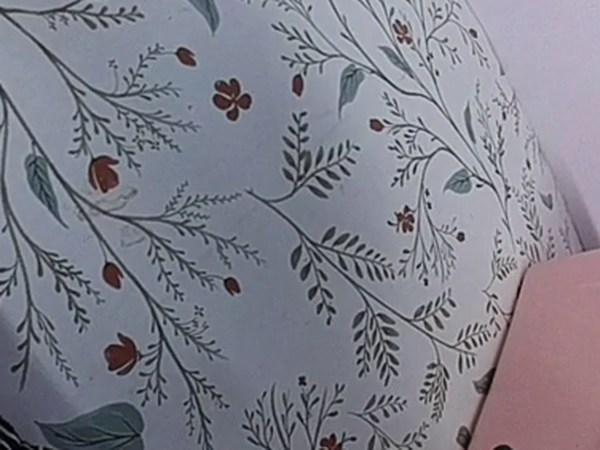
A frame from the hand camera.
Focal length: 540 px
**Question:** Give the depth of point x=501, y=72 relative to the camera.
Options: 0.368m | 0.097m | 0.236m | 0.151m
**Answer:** 0.368m

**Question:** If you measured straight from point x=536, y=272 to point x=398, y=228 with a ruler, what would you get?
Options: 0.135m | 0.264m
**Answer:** 0.135m

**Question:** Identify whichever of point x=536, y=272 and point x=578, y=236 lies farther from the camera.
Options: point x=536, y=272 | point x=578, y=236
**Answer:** point x=578, y=236

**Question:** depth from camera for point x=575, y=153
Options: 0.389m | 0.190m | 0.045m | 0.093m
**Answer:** 0.389m

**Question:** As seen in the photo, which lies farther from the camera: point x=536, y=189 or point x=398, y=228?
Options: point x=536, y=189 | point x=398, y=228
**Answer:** point x=536, y=189

